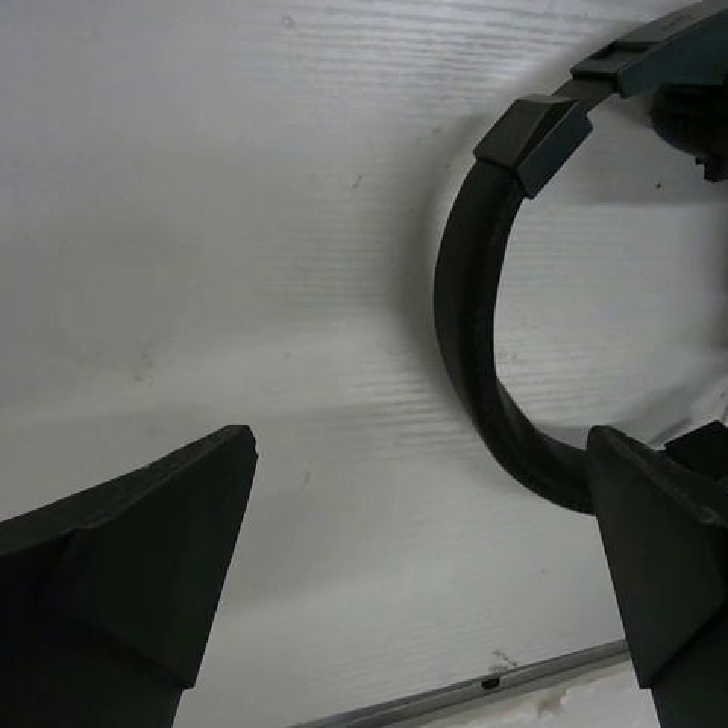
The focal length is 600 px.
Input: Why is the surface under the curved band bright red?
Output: The surface isn't red; it is a pale grey or white.
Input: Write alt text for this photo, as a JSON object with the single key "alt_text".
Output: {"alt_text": "A view between two dark gripper fingers of black headphones lying on a pale surface."}
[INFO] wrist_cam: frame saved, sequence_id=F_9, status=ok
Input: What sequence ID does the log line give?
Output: F_9
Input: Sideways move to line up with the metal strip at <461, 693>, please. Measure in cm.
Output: Right by 1.1 cm
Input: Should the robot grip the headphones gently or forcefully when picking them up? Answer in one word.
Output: Gently
